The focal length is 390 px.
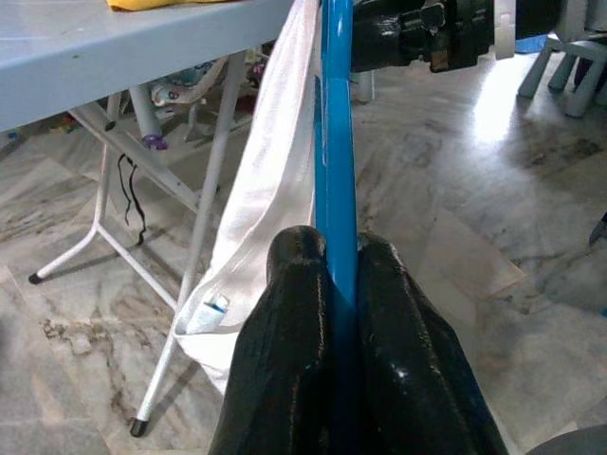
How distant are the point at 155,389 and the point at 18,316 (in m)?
0.473

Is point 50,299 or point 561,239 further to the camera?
point 561,239

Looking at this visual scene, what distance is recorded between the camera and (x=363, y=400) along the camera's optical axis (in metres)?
0.066

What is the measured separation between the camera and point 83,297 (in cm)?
101.5

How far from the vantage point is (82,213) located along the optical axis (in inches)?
49.24

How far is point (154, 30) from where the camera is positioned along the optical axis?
316mm

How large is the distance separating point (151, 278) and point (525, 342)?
907 mm

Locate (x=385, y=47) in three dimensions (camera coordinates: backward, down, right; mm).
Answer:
(-225, -107, 45)

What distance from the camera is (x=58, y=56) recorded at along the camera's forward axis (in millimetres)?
278

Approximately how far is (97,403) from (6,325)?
0.352 m

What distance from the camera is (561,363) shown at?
0.902m

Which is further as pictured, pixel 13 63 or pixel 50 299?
pixel 50 299

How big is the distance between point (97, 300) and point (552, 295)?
1220 mm

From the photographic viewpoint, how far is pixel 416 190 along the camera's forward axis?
4.513 ft

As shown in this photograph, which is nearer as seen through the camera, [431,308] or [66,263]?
[431,308]

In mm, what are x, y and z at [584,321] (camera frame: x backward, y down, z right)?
(-982, 236, 706)

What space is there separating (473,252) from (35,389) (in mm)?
1178

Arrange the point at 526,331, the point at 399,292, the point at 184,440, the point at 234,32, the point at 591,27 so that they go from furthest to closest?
the point at 526,331, the point at 184,440, the point at 234,32, the point at 591,27, the point at 399,292

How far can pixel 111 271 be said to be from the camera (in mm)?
1079

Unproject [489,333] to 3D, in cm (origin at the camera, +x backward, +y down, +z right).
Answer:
(-95.9, 25.9, 45.3)

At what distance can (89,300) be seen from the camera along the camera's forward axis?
100.8cm

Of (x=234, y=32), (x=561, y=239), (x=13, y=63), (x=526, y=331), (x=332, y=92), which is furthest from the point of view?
(x=561, y=239)

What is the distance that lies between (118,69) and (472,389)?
0.343 meters
